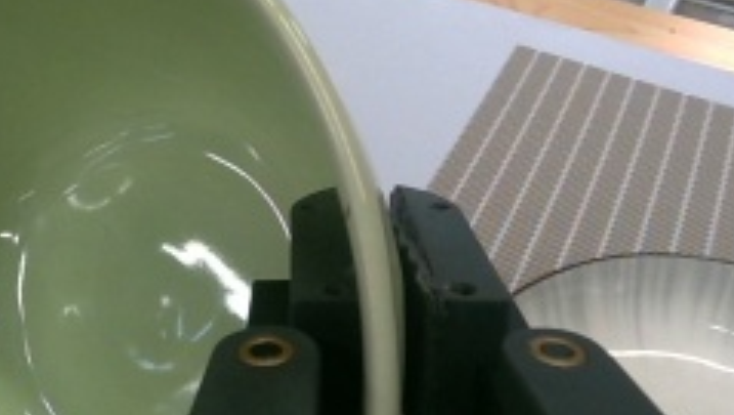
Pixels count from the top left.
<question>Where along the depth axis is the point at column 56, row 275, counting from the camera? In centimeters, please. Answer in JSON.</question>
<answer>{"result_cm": 13.5}</answer>
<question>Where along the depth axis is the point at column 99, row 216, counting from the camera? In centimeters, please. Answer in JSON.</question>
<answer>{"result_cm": 13.5}</answer>
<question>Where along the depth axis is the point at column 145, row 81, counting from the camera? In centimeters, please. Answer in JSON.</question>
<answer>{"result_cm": 12.0}</answer>
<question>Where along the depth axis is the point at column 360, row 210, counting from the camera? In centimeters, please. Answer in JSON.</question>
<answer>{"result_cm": 7.3}</answer>
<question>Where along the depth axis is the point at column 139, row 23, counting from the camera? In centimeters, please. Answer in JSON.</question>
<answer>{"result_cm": 10.6}</answer>
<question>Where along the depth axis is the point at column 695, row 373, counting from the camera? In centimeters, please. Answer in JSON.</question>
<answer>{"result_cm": 23.1}</answer>
